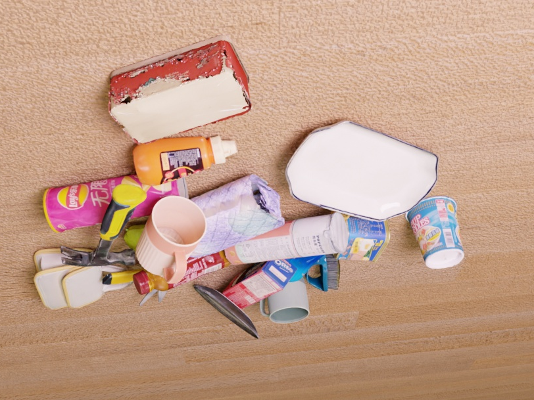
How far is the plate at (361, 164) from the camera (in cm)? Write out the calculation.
Edge pixels: (295, 151), (426, 194)
Real size across the view ≈ 22.0 cm
Size in pixels = √((426 - 295)² + (194 - 151)²) = 138 px
Focal length ≈ 600 px
Depth = focal length × real size / size in pixels = 600 × 22.0 / 138 = 95.7 cm
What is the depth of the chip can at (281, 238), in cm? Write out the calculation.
Edge pixels: (224, 250), (348, 236)
Real size across the view ≈ 22.0 cm
Size in pixels = √((348 - 224)² + (250 - 236)²) = 125 px
Depth = focal length × real size / size in pixels = 600 × 22.0 / 125 = 105.6 cm
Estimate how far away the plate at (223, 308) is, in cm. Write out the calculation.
Edge pixels: (193, 284), (258, 337)
Real size across the view ≈ 17.8 cm
Size in pixels = √((258 - 193)² + (337 - 284)²) = 84 px
Depth = focal length × real size / size in pixels = 600 × 17.8 / 84 = 127.1 cm
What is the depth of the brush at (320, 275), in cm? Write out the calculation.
Edge pixels: (325, 255), (325, 291)
Real size across the view ≈ 7.4 cm
Size in pixels = 291 - 255 = 36 px
Depth = focal length × real size / size in pixels = 600 × 7.4 / 36 = 123.3 cm
